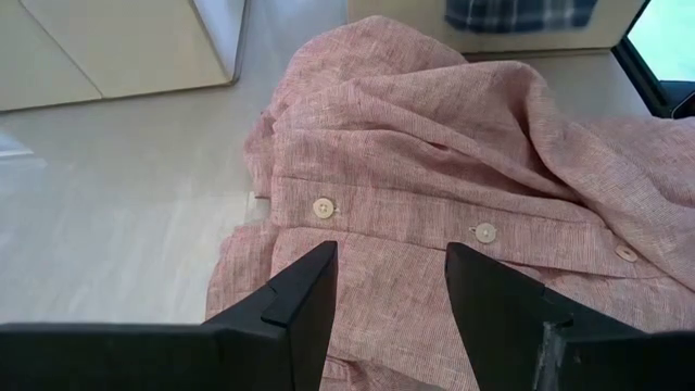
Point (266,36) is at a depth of 46 centimetres.
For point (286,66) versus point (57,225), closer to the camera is point (57,225).
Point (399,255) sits 23 centimetres from the camera.
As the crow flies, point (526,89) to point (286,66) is 28 centimetres.
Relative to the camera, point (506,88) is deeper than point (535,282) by 16 centimetres.
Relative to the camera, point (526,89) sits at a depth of 24 centimetres.
